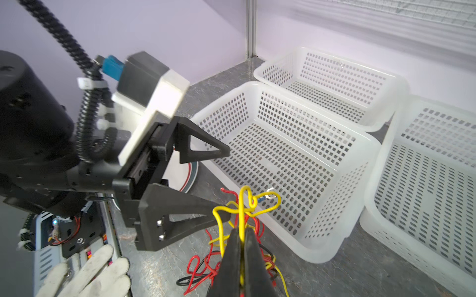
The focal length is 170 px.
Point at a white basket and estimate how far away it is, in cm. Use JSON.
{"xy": [357, 92], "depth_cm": 52.8}
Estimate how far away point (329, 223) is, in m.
0.264
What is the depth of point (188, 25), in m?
0.598
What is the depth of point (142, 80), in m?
0.124
